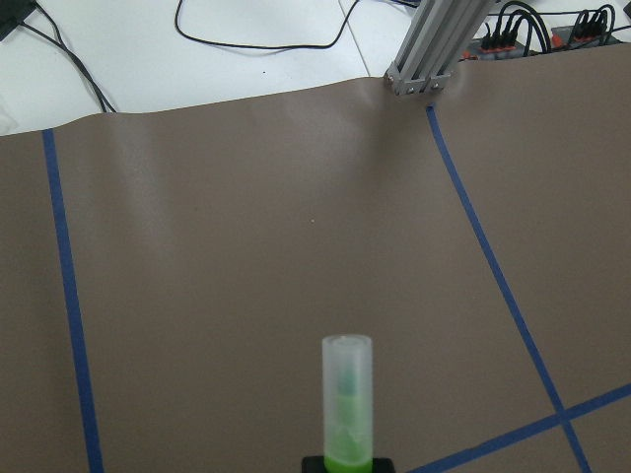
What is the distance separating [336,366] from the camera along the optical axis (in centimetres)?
15.4

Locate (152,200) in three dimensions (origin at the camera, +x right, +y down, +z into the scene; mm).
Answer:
(-156, -36, 439)

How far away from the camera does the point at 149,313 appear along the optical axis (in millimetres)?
403

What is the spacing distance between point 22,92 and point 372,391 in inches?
21.76

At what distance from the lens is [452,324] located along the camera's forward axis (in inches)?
17.51

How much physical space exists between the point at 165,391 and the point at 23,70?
0.469 m

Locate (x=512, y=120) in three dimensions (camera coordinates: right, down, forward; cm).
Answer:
(23.5, -14.1, 54.6)

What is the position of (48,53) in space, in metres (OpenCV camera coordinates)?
(-0.350, -0.243, 0.598)

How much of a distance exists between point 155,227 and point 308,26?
0.423 m

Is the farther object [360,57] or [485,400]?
[360,57]

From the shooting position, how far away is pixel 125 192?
43.8cm

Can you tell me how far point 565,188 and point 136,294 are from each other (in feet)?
1.551

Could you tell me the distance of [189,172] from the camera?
0.456m

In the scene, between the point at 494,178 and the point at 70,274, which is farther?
the point at 494,178

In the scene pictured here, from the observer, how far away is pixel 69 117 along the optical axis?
571 millimetres

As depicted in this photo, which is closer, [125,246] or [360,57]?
[125,246]

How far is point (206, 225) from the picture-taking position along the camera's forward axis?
1.442ft

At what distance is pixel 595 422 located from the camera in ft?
1.423

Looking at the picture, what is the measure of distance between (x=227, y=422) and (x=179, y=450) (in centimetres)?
4.2

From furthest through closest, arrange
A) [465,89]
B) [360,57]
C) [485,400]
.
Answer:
[360,57]
[465,89]
[485,400]

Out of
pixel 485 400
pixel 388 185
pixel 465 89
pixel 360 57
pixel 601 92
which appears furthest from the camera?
pixel 360 57

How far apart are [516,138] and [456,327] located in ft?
0.803

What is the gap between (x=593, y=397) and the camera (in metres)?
0.442
